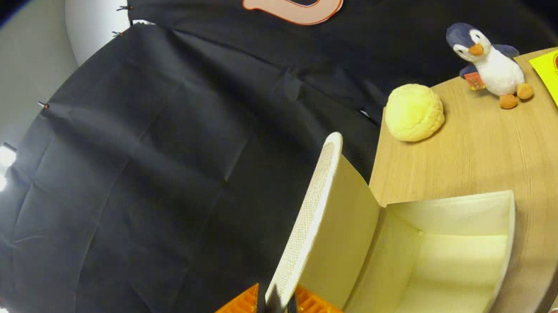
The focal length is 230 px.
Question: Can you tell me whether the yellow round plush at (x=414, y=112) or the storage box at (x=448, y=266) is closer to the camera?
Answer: storage box

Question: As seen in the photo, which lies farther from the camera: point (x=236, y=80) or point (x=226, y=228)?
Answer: point (x=236, y=80)

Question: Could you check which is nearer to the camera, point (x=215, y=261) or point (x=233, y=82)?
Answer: point (x=215, y=261)

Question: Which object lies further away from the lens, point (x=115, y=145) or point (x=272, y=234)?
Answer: point (x=272, y=234)

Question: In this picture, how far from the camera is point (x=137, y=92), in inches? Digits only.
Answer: 28.5

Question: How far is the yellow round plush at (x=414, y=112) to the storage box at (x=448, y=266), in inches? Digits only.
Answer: 14.7

